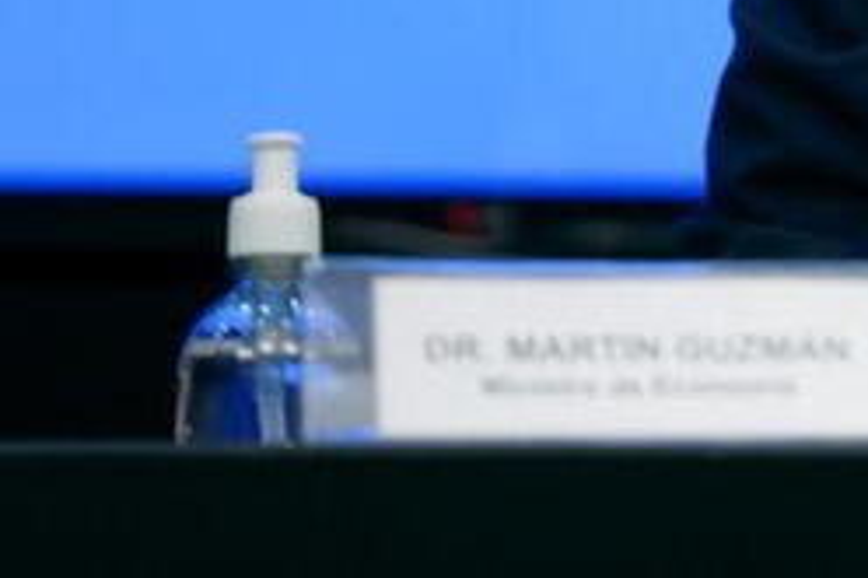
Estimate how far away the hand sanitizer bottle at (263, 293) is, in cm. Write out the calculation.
Opposite edges: (269, 131), (234, 446)
Real size ~ 17.9 cm
Apparent size = sqrt((269 - 234)**2 + (446 - 131)**2) = 317 px
Focal length ~ 9330 px
Depth = focal length * real size / apparent size = 9330 * 17.9 / 317 = 526.8 cm
